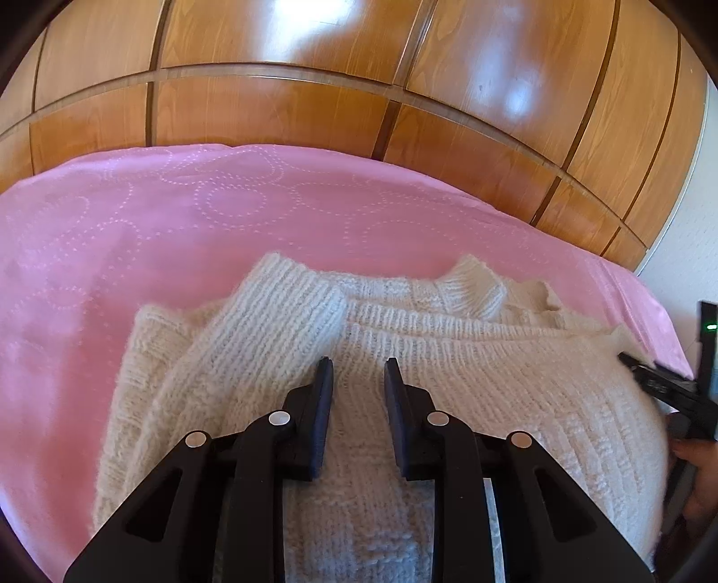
### Guess how far the point at (411,306) is from the lens.
[1] 10.0 cm [2] 16.5 cm
[2] 16.5 cm

### Now determine: the point at (280,103) or the point at (458,177), which is farther from the camera?
[1] the point at (280,103) [2] the point at (458,177)
[2] the point at (458,177)

### how far away is the point at (458,177) from the point at (359,146)
[1] 18.3 cm [2] 33.1 cm
[1] 18.3 cm

### Camera-to-point at (147,190) range?
[1] 19.9 cm [2] 13.8 cm
[1] 19.9 cm

### i need the depth for the point at (359,146)
[1] 80.4 cm [2] 38.3 cm
[2] 38.3 cm

